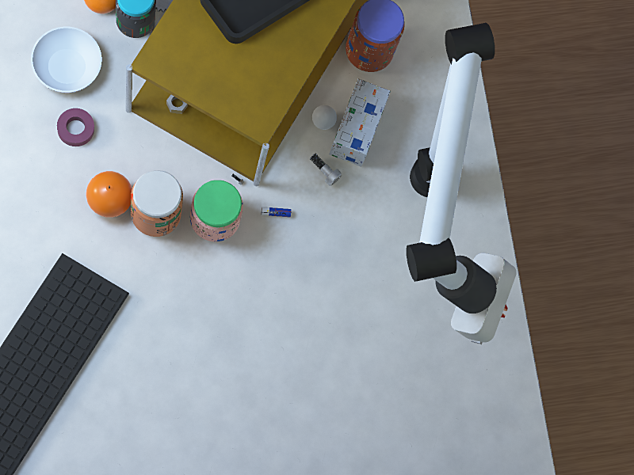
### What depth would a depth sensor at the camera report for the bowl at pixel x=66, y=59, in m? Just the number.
2.98

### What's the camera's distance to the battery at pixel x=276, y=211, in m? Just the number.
2.94

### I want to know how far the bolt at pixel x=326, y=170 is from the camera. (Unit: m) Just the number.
2.96

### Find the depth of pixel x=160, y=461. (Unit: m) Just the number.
2.82

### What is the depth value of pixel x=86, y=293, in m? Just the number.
2.86

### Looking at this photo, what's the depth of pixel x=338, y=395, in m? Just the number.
2.88

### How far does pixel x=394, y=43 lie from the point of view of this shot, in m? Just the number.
2.93

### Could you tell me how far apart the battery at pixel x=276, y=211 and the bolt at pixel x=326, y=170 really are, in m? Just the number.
0.11

